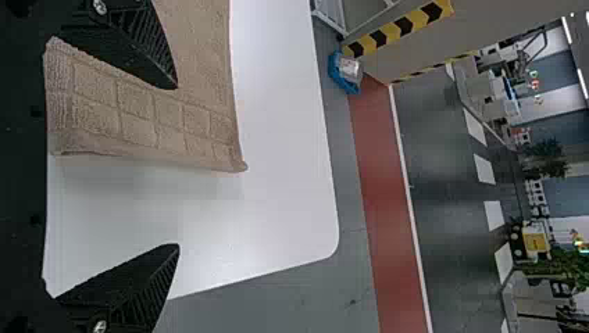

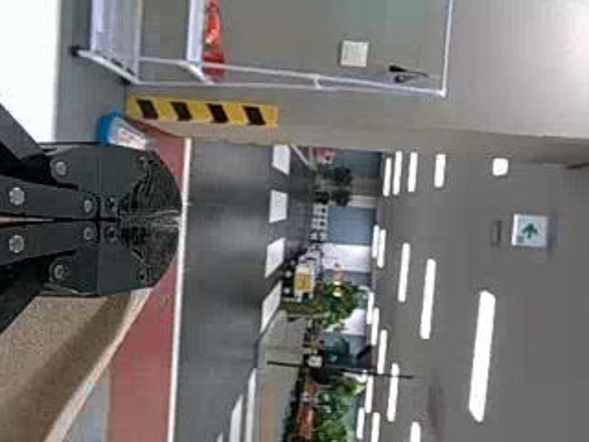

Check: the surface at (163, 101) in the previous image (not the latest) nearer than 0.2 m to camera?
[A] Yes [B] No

B

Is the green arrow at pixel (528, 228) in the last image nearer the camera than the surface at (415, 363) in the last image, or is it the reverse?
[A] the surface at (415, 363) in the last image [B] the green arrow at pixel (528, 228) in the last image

B

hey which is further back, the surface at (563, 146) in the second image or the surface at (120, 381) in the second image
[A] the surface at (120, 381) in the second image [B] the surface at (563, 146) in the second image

A

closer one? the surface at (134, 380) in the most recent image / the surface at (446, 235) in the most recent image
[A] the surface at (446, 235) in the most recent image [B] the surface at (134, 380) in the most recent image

B

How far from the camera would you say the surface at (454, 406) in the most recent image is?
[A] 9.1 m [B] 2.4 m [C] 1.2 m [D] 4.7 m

D

